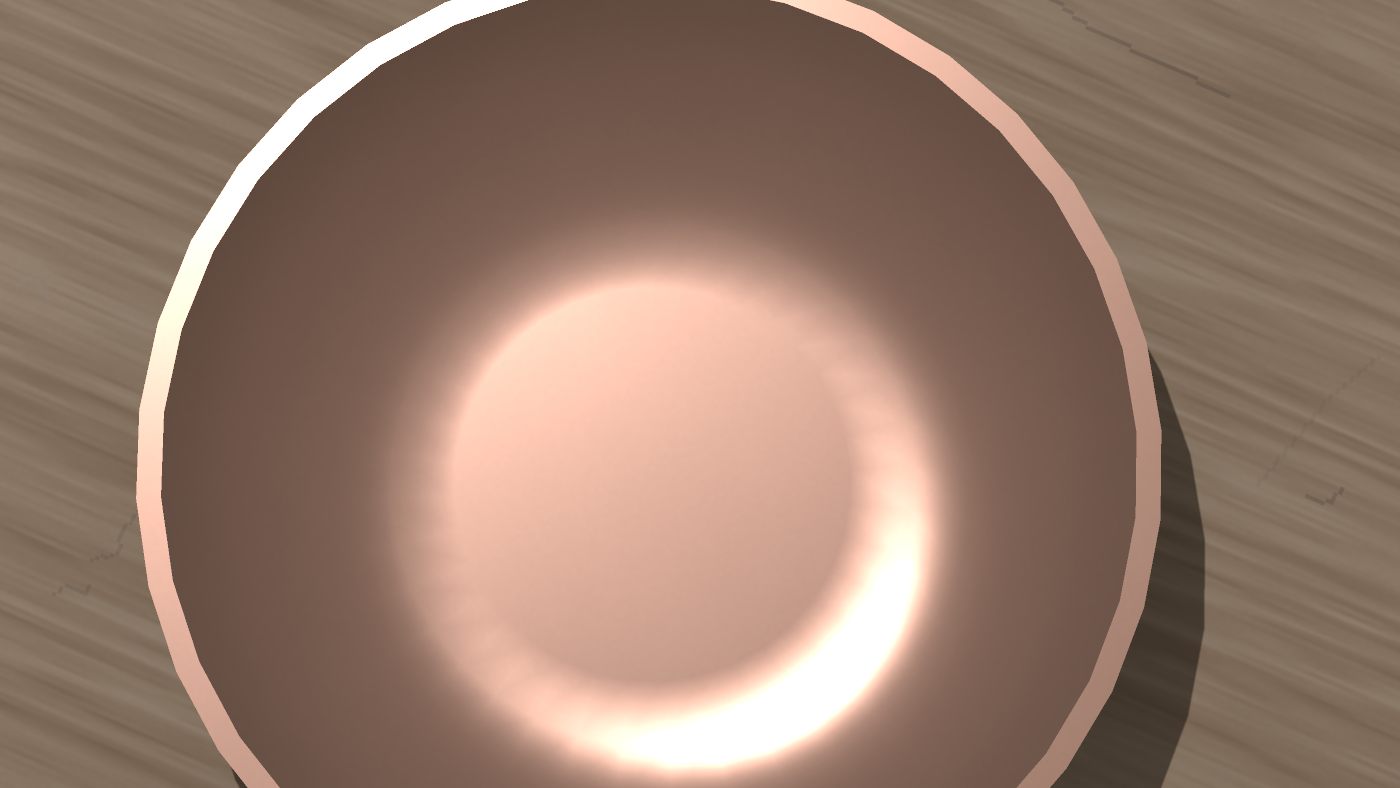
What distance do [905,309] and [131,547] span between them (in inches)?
4.01

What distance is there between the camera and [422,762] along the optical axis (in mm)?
574

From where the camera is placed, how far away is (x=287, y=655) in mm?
572

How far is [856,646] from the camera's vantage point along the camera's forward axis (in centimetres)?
58.2

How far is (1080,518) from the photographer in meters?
0.570

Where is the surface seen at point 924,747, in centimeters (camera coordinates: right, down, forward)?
(2.8, 4.3, 57.2)

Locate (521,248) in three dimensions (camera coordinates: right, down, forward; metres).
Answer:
(-0.022, -0.018, 0.587)

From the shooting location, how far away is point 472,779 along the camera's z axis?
57.5 centimetres

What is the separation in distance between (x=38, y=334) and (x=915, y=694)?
120 millimetres

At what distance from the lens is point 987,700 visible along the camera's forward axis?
1.873 feet

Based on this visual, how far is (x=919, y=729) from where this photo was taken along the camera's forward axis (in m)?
0.574

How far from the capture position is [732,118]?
0.583 m

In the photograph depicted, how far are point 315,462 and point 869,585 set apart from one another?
71mm

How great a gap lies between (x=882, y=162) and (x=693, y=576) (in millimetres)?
57
